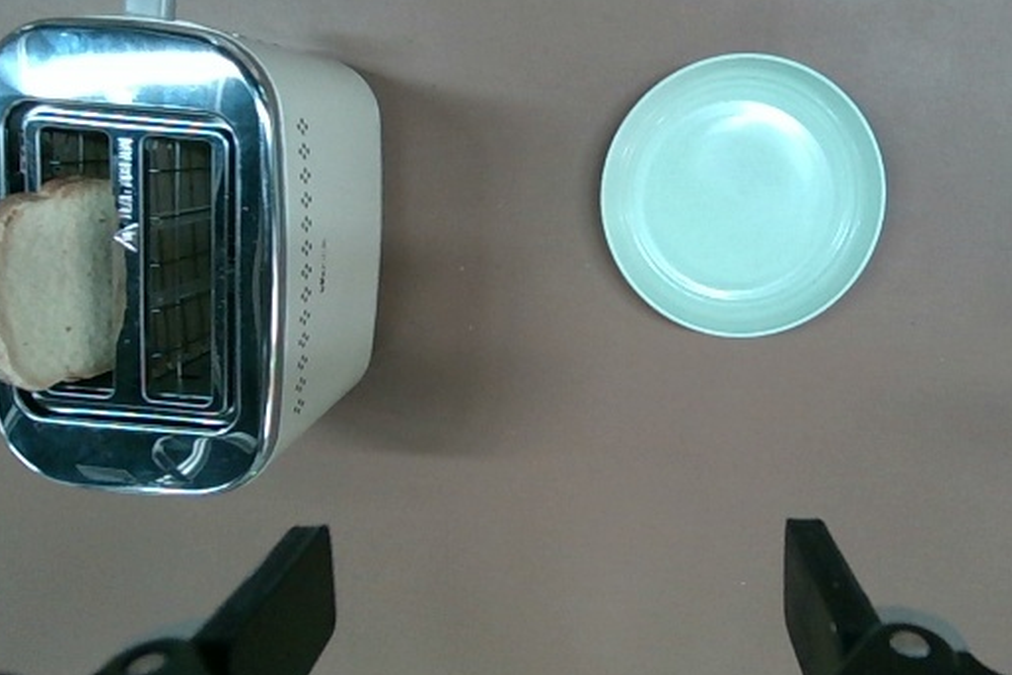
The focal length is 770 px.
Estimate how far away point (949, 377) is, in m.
0.576
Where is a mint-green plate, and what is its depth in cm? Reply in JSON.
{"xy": [744, 182], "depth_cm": 54.8}
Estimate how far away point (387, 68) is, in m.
0.547
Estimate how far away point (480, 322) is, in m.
0.574
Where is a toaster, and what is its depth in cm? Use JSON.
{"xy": [235, 145], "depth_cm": 37.7}
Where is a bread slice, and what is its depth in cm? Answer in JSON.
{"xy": [50, 291], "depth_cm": 37.4}
